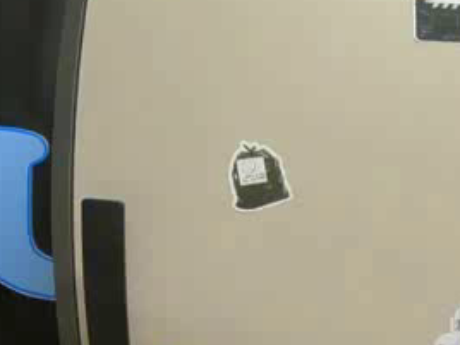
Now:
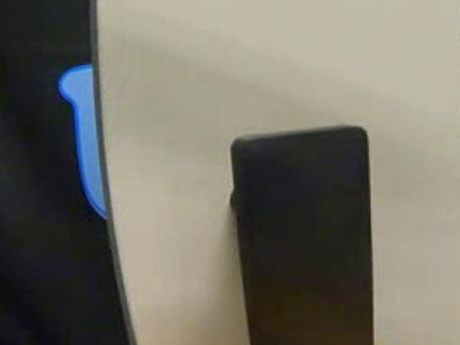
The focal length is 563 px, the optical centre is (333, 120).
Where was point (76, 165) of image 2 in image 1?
out of view
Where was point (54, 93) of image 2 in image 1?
out of view
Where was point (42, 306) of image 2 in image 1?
out of view
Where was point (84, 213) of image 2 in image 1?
out of view
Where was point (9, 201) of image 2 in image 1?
out of view
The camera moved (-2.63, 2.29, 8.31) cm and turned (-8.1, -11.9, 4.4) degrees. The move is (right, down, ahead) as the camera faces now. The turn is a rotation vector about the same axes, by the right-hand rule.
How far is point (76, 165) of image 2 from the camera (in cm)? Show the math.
Same point in image 1: out of view, so can't triangulate
Depth by eye ≈ 78.8 cm
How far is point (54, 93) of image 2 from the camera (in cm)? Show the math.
Same point in image 1: out of view, so can't triangulate
Depth by eye ≈ 77.8 cm
